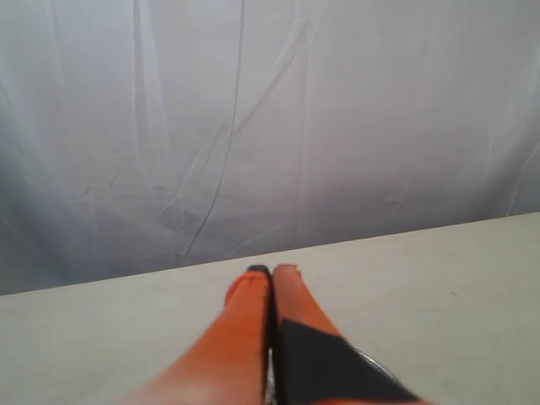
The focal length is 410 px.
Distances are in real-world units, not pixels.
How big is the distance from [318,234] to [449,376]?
46.9 cm

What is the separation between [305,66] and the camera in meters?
0.774

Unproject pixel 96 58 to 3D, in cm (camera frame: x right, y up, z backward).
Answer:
(-27.1, 19.7, -65.9)

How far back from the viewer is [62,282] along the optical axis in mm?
847

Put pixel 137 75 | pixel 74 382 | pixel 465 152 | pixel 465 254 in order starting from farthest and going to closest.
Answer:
pixel 465 152 > pixel 465 254 > pixel 137 75 > pixel 74 382

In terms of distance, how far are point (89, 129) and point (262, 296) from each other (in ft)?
2.281

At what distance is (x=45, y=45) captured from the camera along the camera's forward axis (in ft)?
2.063

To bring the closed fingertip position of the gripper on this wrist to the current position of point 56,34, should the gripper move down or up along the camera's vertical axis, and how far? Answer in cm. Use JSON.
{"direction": "up", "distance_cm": 25.5}

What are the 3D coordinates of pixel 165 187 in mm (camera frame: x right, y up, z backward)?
(-200, -7, -807)

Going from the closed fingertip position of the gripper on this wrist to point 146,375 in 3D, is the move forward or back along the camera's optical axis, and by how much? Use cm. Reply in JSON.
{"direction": "forward", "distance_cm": 40.6}

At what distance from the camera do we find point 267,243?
948 mm

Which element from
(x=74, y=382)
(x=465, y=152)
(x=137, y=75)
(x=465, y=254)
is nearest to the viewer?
(x=74, y=382)

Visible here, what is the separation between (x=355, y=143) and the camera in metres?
0.891

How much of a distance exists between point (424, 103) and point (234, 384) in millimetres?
918

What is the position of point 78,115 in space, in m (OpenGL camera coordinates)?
(-0.314, 0.114, -0.693)

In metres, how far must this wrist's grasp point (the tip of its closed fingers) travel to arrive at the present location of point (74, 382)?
0.501

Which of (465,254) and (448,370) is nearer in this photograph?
(448,370)

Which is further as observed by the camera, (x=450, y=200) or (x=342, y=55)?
(x=450, y=200)

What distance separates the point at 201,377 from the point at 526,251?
93.9 cm

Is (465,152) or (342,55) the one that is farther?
(465,152)

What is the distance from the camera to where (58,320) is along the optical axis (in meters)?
0.600

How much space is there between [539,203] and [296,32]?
900 millimetres

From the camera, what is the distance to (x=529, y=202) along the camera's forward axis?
1.167m

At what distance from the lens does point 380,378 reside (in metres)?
0.067

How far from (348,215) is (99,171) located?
0.554 meters

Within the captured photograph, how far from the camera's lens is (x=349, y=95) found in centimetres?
83.1

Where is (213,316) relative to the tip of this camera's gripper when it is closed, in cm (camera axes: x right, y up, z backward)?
(-8.4, -16.7, -50.4)
